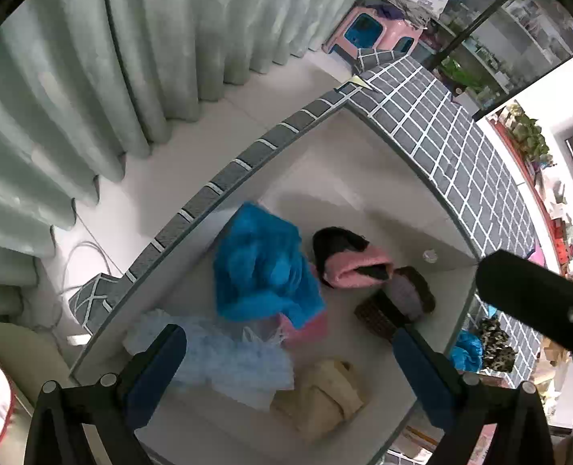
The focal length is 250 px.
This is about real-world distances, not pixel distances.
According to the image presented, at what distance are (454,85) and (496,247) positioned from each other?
144.9 cm

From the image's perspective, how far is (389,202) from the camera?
0.236 meters

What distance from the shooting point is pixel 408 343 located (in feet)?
0.284

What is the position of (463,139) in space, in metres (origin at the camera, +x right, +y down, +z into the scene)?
(0.357, -0.201, 0.385)

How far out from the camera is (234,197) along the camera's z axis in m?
0.153

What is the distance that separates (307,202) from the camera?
254 millimetres

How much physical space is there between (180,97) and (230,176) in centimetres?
68.8

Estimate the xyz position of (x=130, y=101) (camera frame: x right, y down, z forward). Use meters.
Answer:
(-0.429, -0.376, 0.514)

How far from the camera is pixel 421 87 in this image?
0.389m

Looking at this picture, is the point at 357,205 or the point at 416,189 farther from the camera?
the point at 357,205

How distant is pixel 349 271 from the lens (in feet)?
0.622

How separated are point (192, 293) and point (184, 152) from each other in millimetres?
761

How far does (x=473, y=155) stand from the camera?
1.259 feet

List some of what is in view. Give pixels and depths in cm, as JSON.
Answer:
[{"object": "box", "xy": [376, 151], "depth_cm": 20.0}]

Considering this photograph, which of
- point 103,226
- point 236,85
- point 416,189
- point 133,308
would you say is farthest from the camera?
point 236,85

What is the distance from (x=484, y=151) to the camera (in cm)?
40.0

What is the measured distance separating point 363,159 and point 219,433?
29.0cm

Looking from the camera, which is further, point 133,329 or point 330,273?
point 330,273
